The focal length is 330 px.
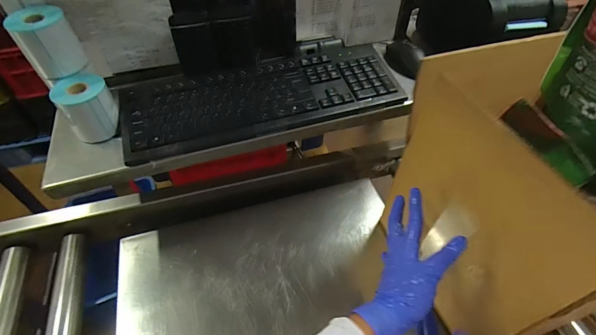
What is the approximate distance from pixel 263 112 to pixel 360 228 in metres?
0.296

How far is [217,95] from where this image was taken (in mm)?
533

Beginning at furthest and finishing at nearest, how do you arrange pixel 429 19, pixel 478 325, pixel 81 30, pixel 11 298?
pixel 429 19 → pixel 11 298 → pixel 81 30 → pixel 478 325

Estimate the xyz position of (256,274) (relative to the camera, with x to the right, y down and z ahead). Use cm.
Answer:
(-7.3, 18.9, 58.6)

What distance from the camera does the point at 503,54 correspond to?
0.463 metres

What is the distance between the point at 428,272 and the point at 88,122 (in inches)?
19.56

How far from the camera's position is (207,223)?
66.2cm

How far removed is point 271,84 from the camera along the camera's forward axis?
550mm

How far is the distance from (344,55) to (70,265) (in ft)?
2.092

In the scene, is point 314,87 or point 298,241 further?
point 298,241

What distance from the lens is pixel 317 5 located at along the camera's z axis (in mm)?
607

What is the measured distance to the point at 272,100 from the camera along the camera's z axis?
0.530 meters

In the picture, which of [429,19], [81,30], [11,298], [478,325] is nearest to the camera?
[478,325]

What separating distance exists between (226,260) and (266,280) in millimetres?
83

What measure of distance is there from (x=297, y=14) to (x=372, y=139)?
435 mm

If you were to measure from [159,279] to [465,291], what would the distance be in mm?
485

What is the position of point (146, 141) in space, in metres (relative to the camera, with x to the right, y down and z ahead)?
(-0.218, -0.038, 0.481)

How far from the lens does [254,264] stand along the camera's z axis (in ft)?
1.960

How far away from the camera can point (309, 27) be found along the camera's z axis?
62.9 centimetres

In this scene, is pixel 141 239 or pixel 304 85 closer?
pixel 304 85

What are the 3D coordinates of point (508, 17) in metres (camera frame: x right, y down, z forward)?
(0.340, -0.243, 0.540)

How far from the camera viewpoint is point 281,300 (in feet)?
1.825

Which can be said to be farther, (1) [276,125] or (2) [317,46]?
(2) [317,46]
